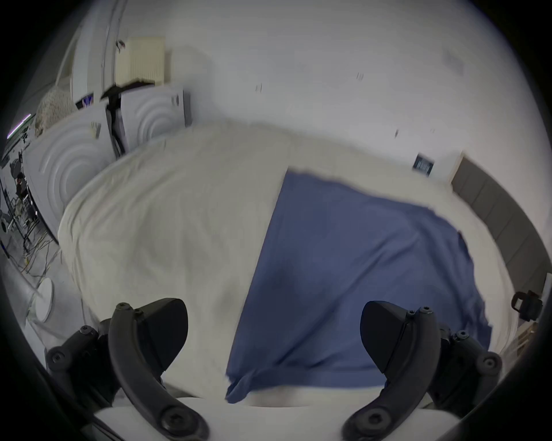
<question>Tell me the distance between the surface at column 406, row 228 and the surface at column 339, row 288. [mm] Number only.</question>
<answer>288</answer>
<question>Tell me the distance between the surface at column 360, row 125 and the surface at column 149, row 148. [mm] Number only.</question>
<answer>1220</answer>
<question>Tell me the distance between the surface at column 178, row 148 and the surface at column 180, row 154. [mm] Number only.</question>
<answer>98</answer>
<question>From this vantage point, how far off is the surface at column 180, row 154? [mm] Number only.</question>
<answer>502</answer>
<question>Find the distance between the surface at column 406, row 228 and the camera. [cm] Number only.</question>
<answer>34.4</answer>
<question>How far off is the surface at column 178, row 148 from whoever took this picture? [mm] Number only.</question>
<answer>557</answer>
